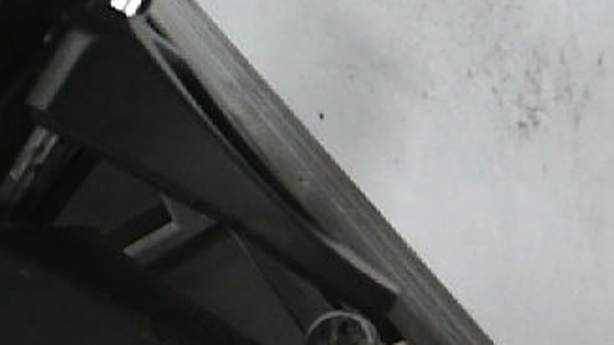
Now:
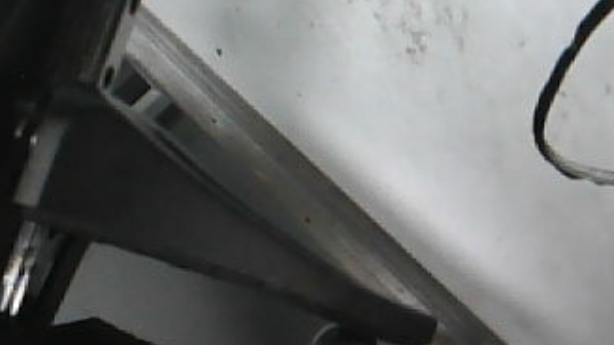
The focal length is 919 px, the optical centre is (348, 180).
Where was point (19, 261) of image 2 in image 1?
moved
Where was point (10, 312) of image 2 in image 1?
moved
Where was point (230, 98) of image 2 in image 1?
[322, 161]
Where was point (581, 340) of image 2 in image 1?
out of view
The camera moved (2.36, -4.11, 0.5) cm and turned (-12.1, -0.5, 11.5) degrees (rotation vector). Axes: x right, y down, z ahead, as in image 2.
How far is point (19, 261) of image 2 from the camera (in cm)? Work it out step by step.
Same point in image 1: it moved, so can't triangulate
Depth by eye: about 16.9 cm
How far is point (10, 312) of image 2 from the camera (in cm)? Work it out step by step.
Same point in image 1: it moved, so can't triangulate
Depth by eye: about 16.9 cm
